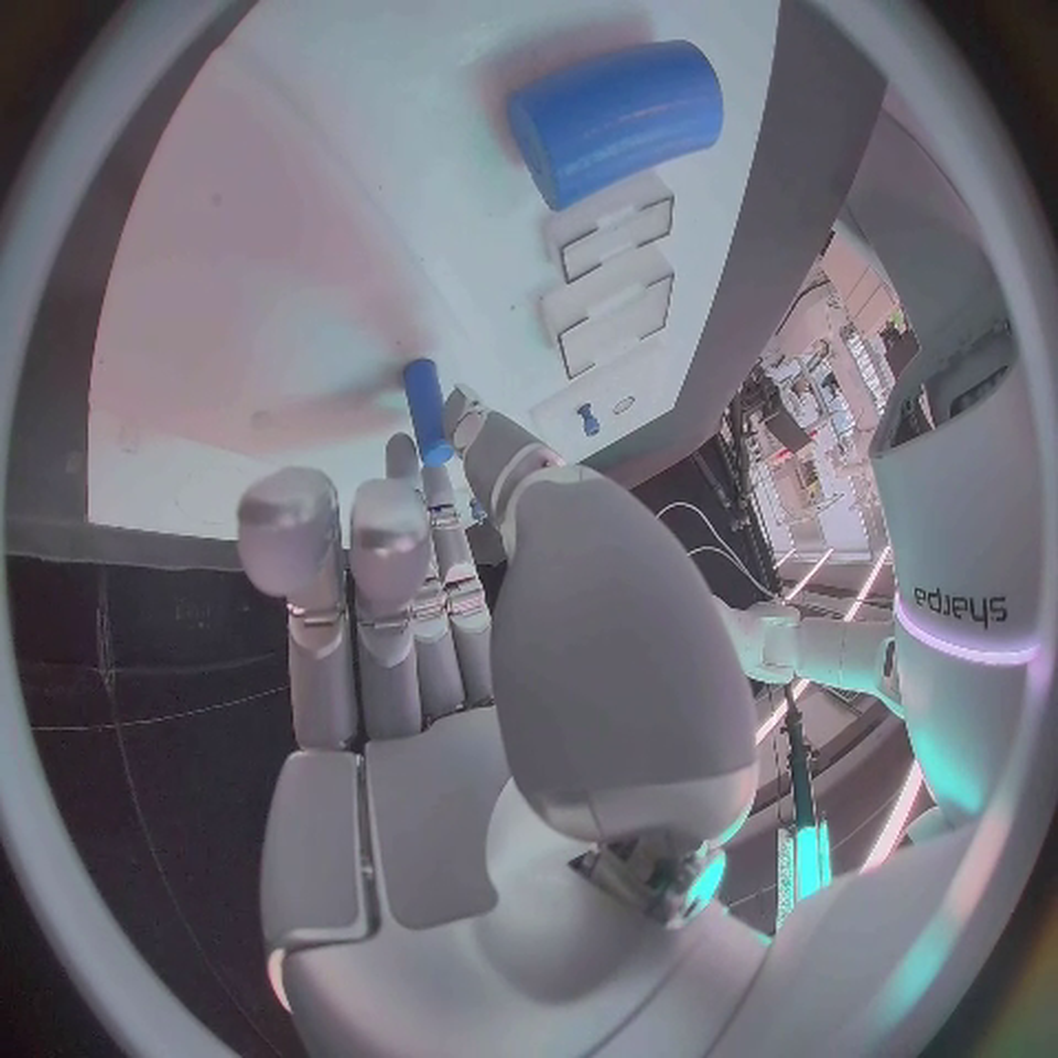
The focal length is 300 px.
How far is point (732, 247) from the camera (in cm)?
13.3
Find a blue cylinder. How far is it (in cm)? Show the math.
Pixel: (419, 375)
Opposite edges: (416, 360), (439, 463)
Span in the image = √((439 - 416)² + (463 - 360)²) = 106 px
Actual span ≈ 4.1 cm
Depth = focal length × actual span / span in the image = 300 × 4.1 / 106 = 11.6 cm
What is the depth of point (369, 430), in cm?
15.6
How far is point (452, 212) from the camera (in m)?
0.082
